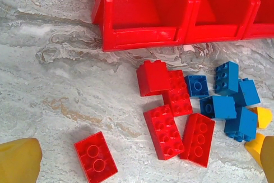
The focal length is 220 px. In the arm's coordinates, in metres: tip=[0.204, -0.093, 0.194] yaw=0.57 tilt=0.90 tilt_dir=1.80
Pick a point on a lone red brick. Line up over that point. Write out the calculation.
Lone red brick: pixel (95, 158)
Going straight down, the gripper lands at: (89, 153)
Gap right in the image ≈ 0.007 m
Gap up in the image ≈ -0.006 m
Image right, in the arm's axes = (cos(yaw), sin(yaw)) = (cos(0.57), sin(0.57)) = (0.842, 0.540)
Image up, in the arm's axes = (-sin(yaw), cos(yaw)) = (-0.540, 0.842)
Move = gap right · image right + gap up · image up = 0.007 · (0.842, 0.540) + (-0.006) · (-0.540, 0.842) = (0.009, -0.001) m
New position = tip + move = (0.204, -0.093) + (0.009, -0.001) = (0.213, -0.094) m
Distance to move = √(0.009² + (-0.001)²) = 0.009 m
Lined up before the move (within 0.02 m)? 0.009 < 0.02, so yes
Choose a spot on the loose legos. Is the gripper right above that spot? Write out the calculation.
Loose legos: pixel (163, 130)
Going straight down, the gripper lands at: (89, 153)
Gap right in the image ≈ 0.091 m
Gap up in the image ≈ 0.027 m
Image right, in the arm's axes = (cos(yaw), sin(yaw)) = (cos(0.57), sin(0.57)) = (0.842, 0.540)
Image up, in the arm's axes = (-sin(yaw), cos(yaw)) = (-0.540, 0.842)
Move = gap right · image right + gap up · image up = 0.091 · (0.842, 0.540) + 0.027 · (-0.540, 0.842) = (0.062, 0.072) m
New position = tip + move = (0.204, -0.093) + (0.062, 0.072) = (0.266, -0.021) m
Distance to move = √(0.062² + 0.072²) = 0.095 m
Lined up (within 0.02 m)? 0.095 ≥ 0.02, so no
